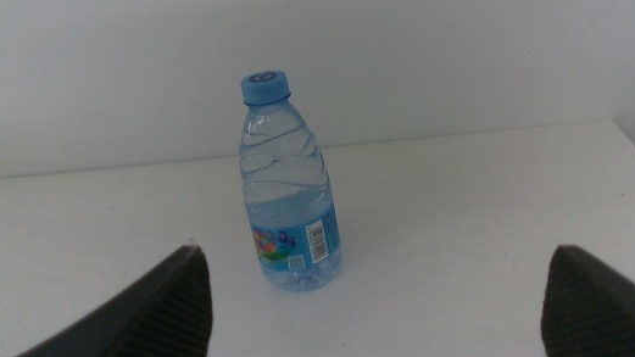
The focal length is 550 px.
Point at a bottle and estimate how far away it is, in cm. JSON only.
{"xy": [288, 193], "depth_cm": 38.4}
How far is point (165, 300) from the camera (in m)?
0.093
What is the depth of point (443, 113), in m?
0.636
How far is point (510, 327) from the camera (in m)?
0.362
